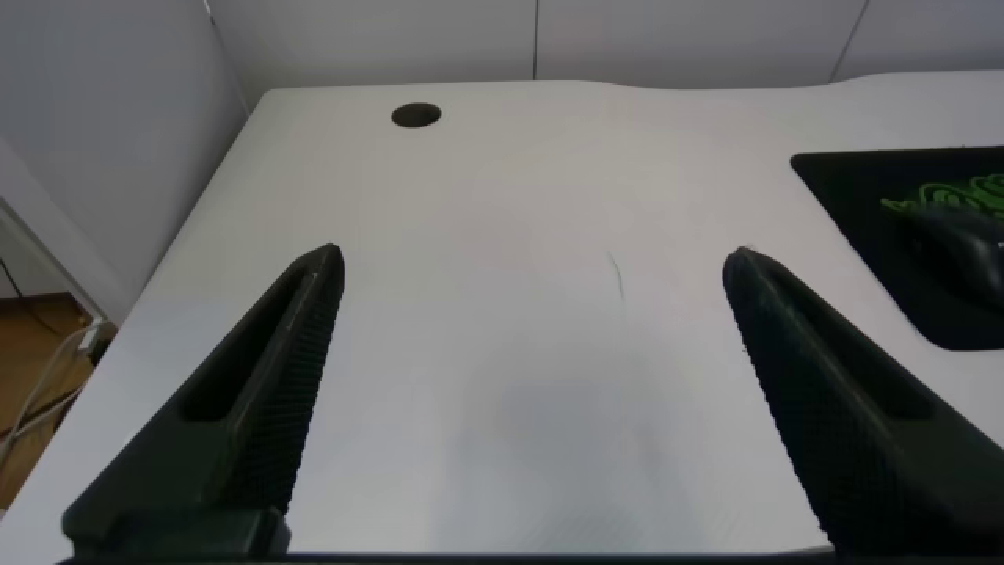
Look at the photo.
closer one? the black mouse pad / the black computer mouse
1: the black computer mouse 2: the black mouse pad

1

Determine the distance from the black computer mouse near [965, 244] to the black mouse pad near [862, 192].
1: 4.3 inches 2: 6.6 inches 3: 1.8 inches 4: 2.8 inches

1

